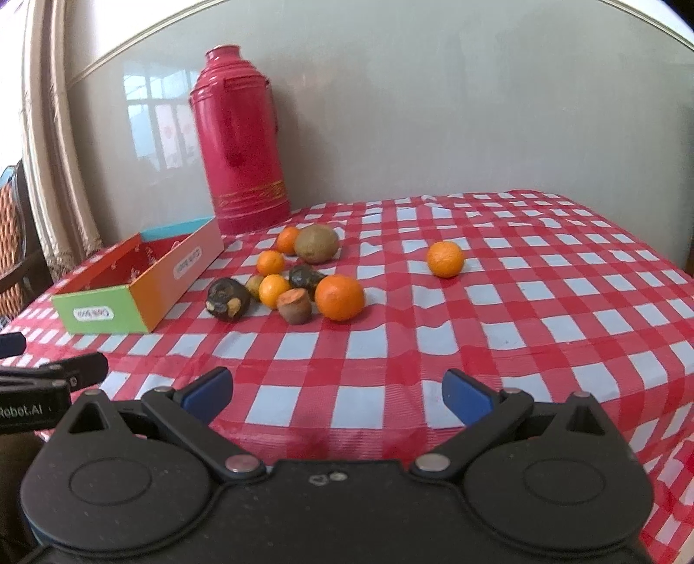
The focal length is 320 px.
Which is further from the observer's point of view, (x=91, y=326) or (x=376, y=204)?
(x=376, y=204)

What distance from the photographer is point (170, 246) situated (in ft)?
1.612

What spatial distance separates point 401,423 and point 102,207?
0.952 meters

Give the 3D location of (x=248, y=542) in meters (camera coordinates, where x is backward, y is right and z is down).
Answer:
(-0.037, -0.014, 0.037)

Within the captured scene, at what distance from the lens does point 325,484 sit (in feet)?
0.169

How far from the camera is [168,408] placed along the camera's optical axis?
2.93 inches

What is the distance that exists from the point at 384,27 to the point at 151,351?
2.182 ft

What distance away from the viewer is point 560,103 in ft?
1.548

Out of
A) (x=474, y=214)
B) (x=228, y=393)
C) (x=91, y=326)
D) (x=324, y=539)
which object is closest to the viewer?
(x=324, y=539)

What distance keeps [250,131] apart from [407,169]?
31.2cm

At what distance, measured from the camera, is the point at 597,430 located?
60 millimetres

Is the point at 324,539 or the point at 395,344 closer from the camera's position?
the point at 324,539

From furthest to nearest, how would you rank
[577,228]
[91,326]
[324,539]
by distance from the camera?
[577,228]
[91,326]
[324,539]

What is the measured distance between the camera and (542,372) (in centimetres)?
17.5

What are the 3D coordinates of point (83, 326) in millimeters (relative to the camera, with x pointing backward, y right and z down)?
(-299, -307, 38)

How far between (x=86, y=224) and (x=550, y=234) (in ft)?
3.376

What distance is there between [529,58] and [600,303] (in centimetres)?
56.4

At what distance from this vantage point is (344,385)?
0.666 feet

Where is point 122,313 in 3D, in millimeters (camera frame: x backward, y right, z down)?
(-282, -225, 19)

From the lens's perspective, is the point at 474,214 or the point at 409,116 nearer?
the point at 474,214

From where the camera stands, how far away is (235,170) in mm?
495

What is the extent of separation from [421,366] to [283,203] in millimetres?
456

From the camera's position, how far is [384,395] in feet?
0.622
